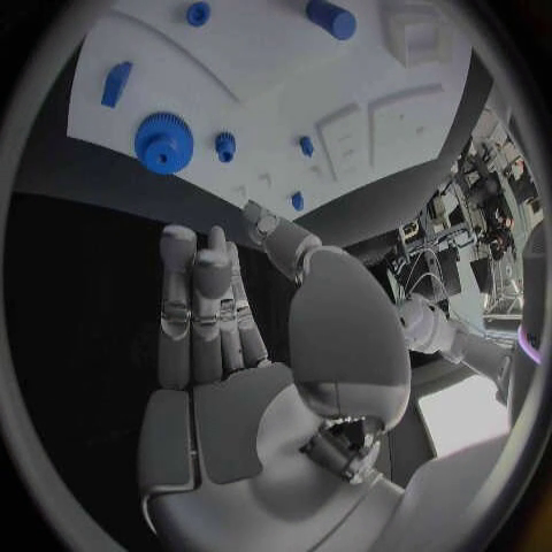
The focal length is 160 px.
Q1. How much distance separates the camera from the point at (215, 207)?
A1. That's 25.7 cm.

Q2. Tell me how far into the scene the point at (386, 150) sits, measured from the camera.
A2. Close to 16.7 cm.

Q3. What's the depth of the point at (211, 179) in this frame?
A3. 18.8 cm from the camera.

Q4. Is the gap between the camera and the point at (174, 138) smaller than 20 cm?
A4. yep

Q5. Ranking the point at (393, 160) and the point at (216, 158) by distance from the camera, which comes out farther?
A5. the point at (393, 160)

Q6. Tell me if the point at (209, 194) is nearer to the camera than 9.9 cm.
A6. nope

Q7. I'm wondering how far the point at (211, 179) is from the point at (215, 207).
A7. Around 7.2 cm, point to point.

